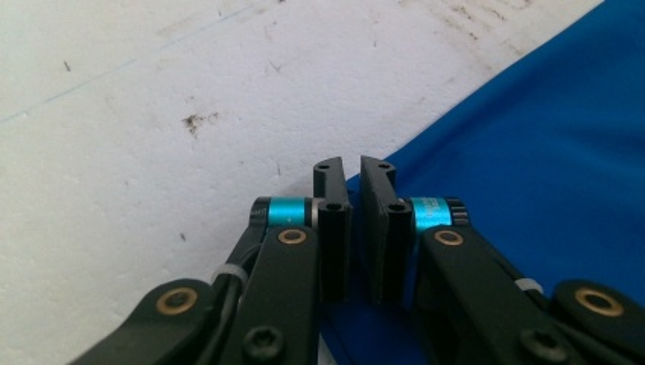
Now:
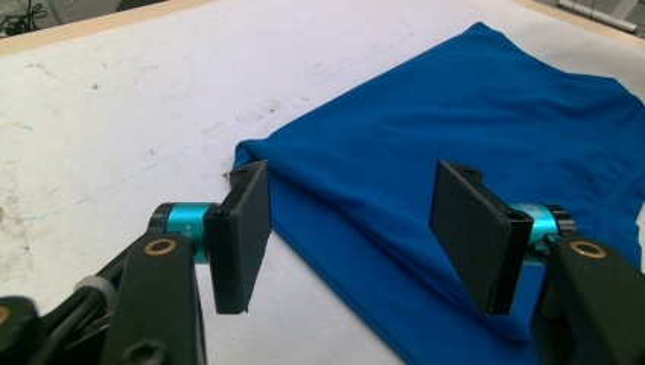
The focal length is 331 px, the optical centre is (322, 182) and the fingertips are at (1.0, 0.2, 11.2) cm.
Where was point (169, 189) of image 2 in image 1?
[90, 142]
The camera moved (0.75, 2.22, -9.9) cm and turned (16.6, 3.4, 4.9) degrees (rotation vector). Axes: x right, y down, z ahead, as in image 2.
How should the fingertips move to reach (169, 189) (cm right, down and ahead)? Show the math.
Match in image 1: (90, 142)
Lens distortion: small
Corrected for the turn = (90, 142) rotated by (-16.6, -3.4, -4.9) degrees = (57, 261)
Disparity in x = 57 - 169 = -112 px
Pixels from centre = 57 - 322 = -265 px
Depth = (focal length * move right - pixels from centre * move ahead) / disparity = (331 * 0.75 - (-265) * (-9.9)) / (-112) = (248.25 - 2623.5) / (-112) = -2375.25 / (-112) = 21.2 cm
Right of the camera = (x - centre x) * depth / focal length = (169 - 322) * 21.2 / 331 = -9.8 cm
Down from the camera = (y - centre y) * depth / focal length = (189 - 182) * 21.2 / 331 = 0.4 cm
Offset = (right, down, depth) - fingertips = (-9.8, 0.4, 21.2) - (1.0, 0.2, 11.2) = (-10.8, 0.2, 10.0) cm
If I closed now, would that point be between the fingertips? no
